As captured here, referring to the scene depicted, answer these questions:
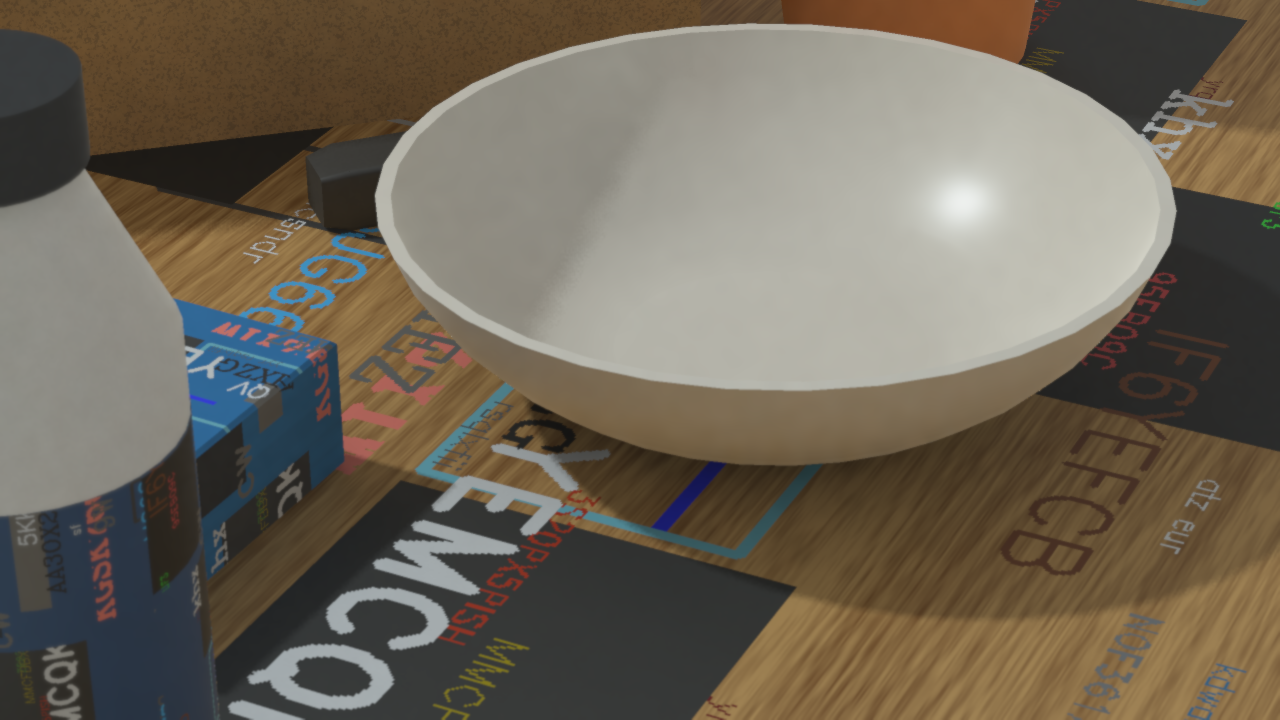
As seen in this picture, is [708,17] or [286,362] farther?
[708,17]

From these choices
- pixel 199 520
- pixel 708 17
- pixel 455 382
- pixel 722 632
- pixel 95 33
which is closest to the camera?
pixel 199 520

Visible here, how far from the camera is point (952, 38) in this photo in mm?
722

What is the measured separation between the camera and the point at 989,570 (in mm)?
559

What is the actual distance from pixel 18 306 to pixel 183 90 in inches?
11.29

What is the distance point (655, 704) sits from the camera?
525 mm

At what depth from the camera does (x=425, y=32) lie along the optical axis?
71.1cm

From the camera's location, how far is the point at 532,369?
554mm

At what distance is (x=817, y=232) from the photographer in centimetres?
65.6

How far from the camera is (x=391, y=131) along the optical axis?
71.4 centimetres

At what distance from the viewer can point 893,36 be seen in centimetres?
66.2

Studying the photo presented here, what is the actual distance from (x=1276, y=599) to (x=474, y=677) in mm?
142

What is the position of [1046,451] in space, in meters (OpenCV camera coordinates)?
(0.077, 0.017, 0.593)

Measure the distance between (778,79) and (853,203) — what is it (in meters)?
0.032

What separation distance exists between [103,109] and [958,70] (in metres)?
0.192

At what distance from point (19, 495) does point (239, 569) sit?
13.5 centimetres

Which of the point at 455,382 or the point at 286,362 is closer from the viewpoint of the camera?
the point at 286,362

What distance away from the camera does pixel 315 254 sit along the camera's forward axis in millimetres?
663

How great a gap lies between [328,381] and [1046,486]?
0.134m

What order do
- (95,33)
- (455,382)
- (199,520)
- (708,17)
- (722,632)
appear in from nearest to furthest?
1. (199,520)
2. (722,632)
3. (455,382)
4. (95,33)
5. (708,17)

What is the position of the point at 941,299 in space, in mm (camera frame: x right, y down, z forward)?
(61, -12, 636)

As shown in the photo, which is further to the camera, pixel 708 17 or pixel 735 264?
pixel 708 17

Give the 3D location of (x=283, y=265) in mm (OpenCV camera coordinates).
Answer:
(-75, -20, 659)
